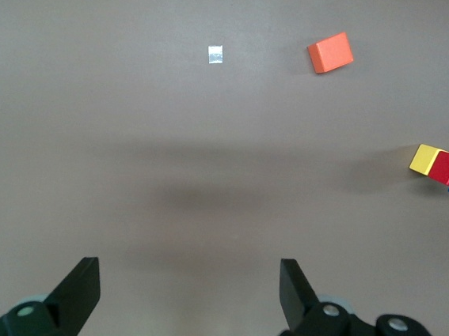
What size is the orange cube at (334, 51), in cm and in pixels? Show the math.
Actual span: about 6.1 cm
Opposite edges: (312, 60), (349, 46)
Span in the image = sqrt((349 - 312)^2 + (60 - 46)^2) = 40 px
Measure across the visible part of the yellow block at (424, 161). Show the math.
Actual span: about 4.8 cm
Opposite edges: (419, 172), (432, 147)
Span in the image = sqrt((432 - 419)^2 + (172 - 147)^2) = 28 px
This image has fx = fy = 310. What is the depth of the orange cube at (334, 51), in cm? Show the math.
Depth = focal length * actual span / span in the image = 310 * 6.1 / 40 = 47.3 cm
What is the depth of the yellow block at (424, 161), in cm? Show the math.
Depth = focal length * actual span / span in the image = 310 * 4.8 / 28 = 53.1 cm
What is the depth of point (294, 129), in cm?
56.3
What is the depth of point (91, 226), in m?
0.613
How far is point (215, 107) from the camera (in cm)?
56.0
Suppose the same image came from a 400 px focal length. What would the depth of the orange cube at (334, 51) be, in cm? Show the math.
Depth = focal length * actual span / span in the image = 400 * 6.1 / 40 = 61.0 cm
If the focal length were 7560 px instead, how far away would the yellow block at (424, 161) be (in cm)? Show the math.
Depth = focal length * actual span / span in the image = 7560 * 4.8 / 28 = 1296.0 cm
